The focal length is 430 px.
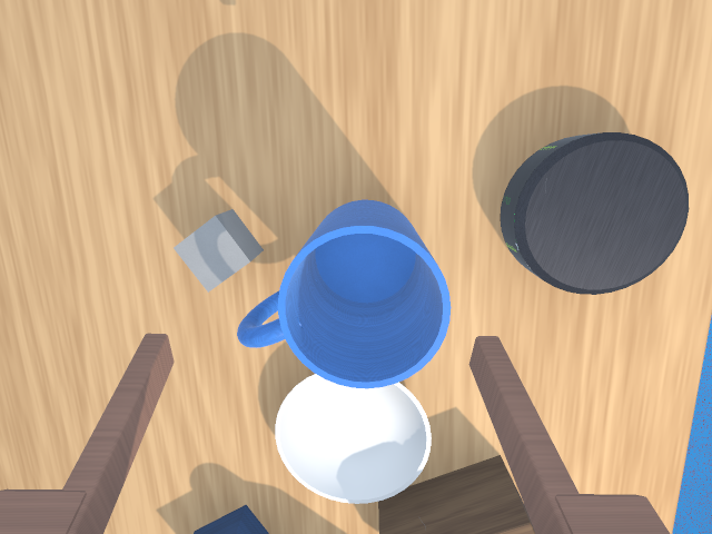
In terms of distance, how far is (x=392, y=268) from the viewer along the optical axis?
0.902 feet

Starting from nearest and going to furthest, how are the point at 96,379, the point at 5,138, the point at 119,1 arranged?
the point at 119,1, the point at 5,138, the point at 96,379

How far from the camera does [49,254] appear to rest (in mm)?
283

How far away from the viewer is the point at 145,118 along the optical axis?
0.260 m

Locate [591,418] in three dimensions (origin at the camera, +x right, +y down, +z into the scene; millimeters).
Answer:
(155, 101, 300)

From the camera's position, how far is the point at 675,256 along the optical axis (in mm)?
273

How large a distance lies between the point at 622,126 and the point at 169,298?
0.297 m

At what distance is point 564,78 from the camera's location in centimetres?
25.0

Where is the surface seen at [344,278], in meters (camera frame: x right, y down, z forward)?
(-0.008, 0.008, 0.277)

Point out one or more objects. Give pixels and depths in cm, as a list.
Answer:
- mug [358,299]: 28.1 cm
- can [595,211]: 23.3 cm
- cube [218,249]: 24.5 cm
- bowl [353,439]: 30.6 cm

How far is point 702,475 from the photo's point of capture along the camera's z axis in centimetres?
138.1

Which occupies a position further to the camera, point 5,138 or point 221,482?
point 221,482

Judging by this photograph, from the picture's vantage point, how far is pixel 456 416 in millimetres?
303

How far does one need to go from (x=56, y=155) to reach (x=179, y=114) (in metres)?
0.089

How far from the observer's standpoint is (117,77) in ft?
0.835

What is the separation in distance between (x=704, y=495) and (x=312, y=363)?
68.66 inches

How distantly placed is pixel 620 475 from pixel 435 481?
0.123 meters

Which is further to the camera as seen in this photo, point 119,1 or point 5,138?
point 5,138
